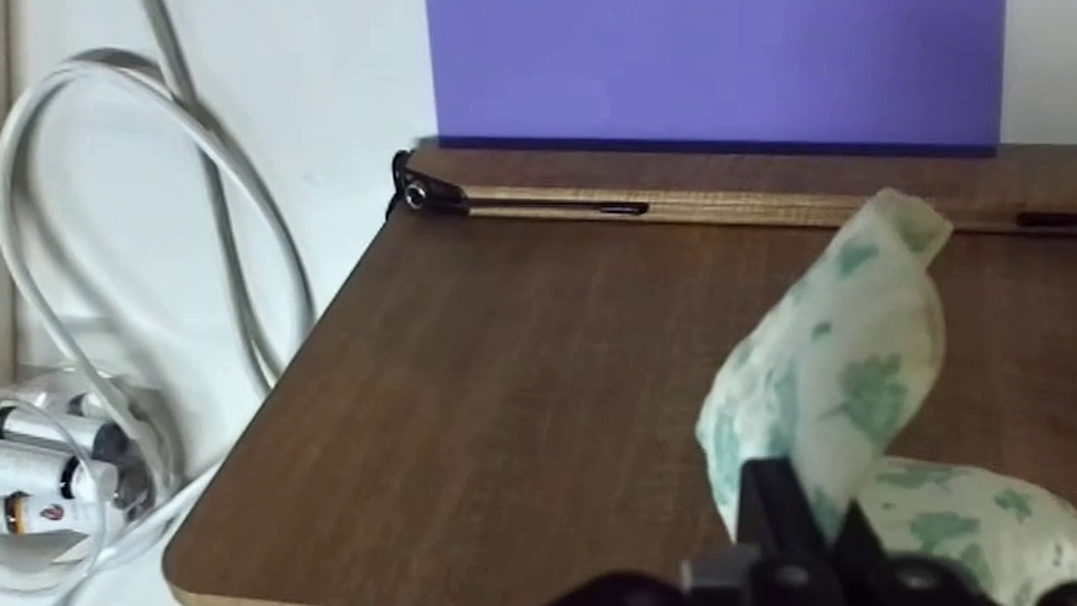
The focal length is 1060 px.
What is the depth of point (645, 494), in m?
0.34
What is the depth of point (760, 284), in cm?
42.9
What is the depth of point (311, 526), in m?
0.34
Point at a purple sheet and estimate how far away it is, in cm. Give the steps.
Location: (795, 48)
Edges: (431, 45), (1002, 45)
Span in the image = 1002 − 431 = 571 px
Actual span ≈ 26.1 cm
Distance = focal length × actual span ÷ span in the image = 1060 × 26.1 ÷ 571 = 48.5 cm
